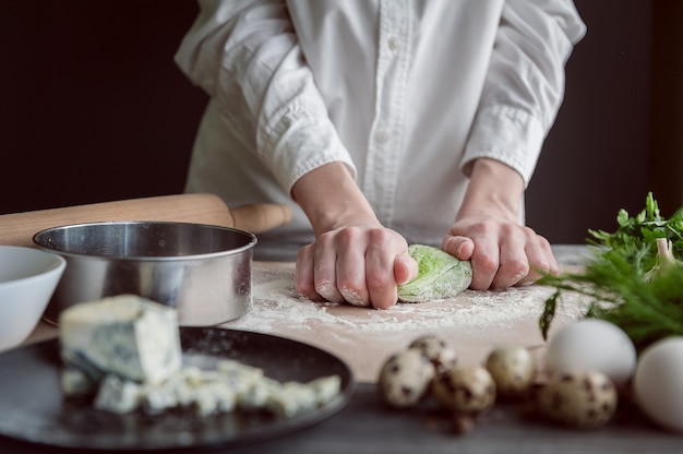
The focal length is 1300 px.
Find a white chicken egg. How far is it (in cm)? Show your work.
Pixel: (592, 350)
Edge pixels: (548, 344), (636, 357)
Size in pixels = sqrt((636 - 548)**2 + (357 - 344)**2) = 89 px
Actual size ~ 5.3 cm
Distance from the camera = focal length * actual size / size in pixels = 1300 * 5.3 / 89 = 77.4 cm
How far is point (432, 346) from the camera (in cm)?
77.9
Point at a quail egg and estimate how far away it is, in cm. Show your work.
Pixel: (578, 399)
Edge pixels: (538, 401), (616, 398)
Size in pixels = sqrt((616 - 538)**2 + (401 - 398)**2) = 78 px
Actual size ~ 4.4 cm
Distance from the camera = focal length * actual size / size in pixels = 1300 * 4.4 / 78 = 73.3 cm
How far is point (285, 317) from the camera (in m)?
0.979
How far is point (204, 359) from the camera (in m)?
0.799
